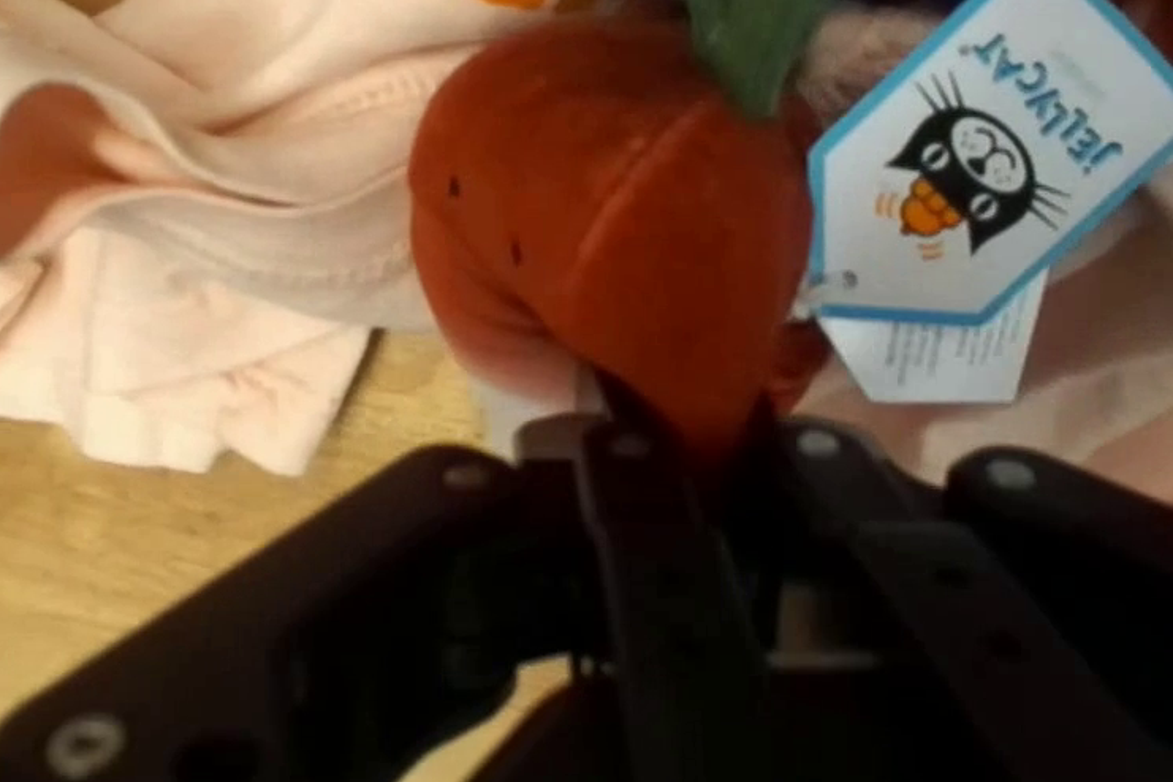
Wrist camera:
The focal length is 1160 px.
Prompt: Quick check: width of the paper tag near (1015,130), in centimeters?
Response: 3.4 centimeters

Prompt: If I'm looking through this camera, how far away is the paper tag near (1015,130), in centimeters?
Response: 15.3 centimeters

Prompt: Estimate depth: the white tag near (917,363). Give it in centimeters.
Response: 16.6 centimeters

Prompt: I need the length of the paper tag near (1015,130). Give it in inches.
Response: 2.1 inches

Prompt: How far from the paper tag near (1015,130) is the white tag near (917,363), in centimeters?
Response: 3.6 centimeters

